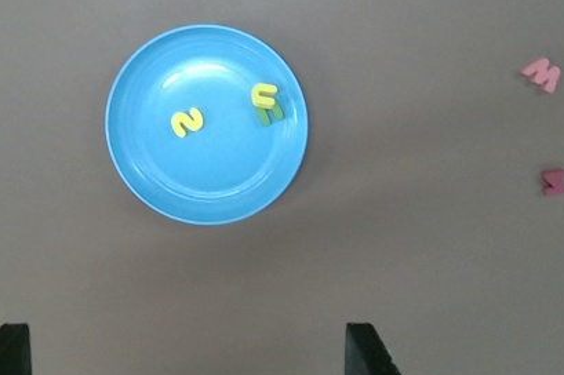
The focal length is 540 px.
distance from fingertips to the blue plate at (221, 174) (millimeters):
382
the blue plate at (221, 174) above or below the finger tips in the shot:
above
